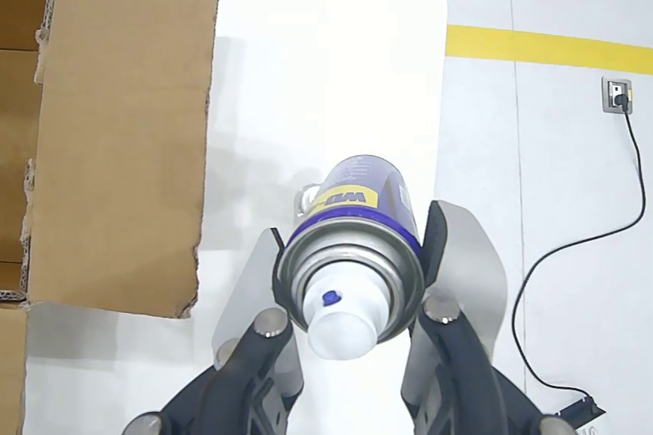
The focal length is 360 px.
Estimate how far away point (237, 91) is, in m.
0.390
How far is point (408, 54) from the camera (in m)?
0.424
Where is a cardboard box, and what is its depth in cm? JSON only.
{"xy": [57, 71], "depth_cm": 21.2}
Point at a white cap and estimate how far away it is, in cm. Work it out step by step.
Location: (345, 298)
Edges: (346, 261), (346, 359)
Span in the image = 359 − 261 = 98 px
True span ≈ 2.5 cm
Distance = focal length × true span ÷ span in the image = 360 × 2.5 ÷ 98 = 9.2 cm
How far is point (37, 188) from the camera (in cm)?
21.0
